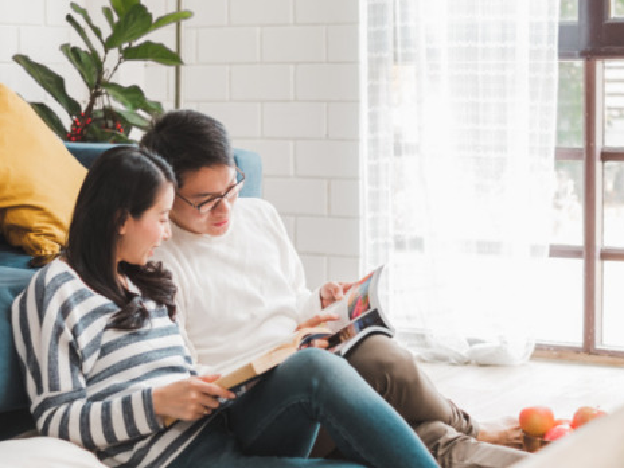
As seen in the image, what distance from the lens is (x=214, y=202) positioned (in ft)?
7.88

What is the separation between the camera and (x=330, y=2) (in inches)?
166

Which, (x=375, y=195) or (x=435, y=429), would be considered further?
(x=375, y=195)

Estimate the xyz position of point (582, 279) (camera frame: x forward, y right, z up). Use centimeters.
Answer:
(411, 96, -16)

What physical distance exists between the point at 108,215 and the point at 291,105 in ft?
7.32

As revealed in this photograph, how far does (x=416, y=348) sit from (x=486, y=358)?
0.89 feet

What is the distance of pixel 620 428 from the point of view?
1.91 feet

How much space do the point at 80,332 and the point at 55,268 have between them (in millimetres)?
148

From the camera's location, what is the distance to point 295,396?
6.81ft

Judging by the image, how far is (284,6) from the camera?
14.1 feet

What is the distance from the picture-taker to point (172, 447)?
2.09m

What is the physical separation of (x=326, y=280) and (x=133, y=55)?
42.6 inches

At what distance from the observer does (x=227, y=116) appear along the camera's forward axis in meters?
4.43

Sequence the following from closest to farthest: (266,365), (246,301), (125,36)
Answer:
(266,365), (246,301), (125,36)

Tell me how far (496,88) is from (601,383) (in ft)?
3.41

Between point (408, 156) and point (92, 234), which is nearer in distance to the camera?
point (92, 234)

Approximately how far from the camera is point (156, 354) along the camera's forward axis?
2.14 m

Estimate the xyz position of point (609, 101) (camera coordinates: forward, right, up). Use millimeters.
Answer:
(4029, 1027, 456)

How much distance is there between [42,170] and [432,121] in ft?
4.85

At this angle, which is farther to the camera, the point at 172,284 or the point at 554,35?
the point at 554,35

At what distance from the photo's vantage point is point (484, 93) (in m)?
3.94

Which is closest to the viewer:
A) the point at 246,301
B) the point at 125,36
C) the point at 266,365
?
the point at 266,365

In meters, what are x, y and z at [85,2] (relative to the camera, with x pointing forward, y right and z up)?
(4.35, -0.85, 0.87)
